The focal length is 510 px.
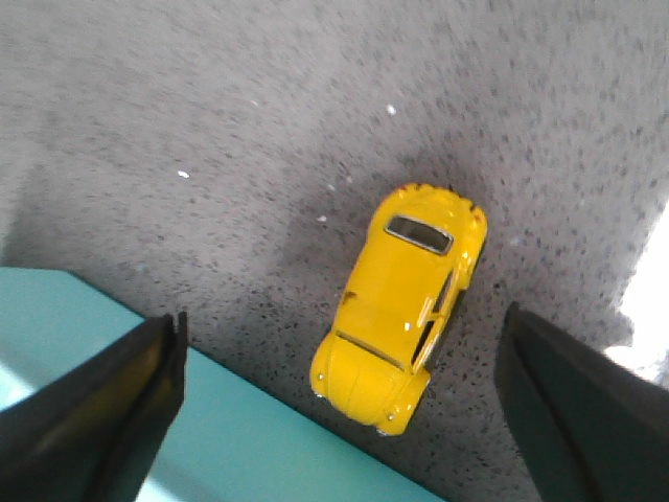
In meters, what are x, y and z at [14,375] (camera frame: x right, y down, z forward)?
(-0.107, 0.049, 0.172)

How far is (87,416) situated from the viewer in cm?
7.3

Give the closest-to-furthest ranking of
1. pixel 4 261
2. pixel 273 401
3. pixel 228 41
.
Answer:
pixel 273 401 → pixel 228 41 → pixel 4 261

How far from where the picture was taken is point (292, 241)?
252mm

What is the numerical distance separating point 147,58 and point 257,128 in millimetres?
84

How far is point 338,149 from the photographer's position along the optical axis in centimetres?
24.6

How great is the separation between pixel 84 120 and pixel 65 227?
2.50 inches

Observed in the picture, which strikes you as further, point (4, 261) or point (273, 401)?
point (4, 261)

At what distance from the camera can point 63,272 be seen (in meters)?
0.278

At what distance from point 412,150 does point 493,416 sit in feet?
0.393

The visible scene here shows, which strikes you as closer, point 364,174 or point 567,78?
point 567,78

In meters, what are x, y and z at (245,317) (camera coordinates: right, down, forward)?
(-0.046, 0.045, 0.259)

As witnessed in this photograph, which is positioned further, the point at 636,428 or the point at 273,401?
the point at 273,401

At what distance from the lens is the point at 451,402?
0.726 feet

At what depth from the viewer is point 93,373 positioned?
79 mm

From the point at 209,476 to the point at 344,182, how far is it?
0.136m

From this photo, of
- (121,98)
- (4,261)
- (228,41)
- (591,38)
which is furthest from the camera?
(4,261)

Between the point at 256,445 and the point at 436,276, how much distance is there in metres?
0.093

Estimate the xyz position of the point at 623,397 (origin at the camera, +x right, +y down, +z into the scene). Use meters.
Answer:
(0.040, 0.023, 0.071)

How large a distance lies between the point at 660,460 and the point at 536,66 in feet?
0.612

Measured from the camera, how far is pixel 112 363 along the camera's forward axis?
0.269 ft

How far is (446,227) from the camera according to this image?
0.659ft

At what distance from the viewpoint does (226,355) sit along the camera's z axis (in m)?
0.261
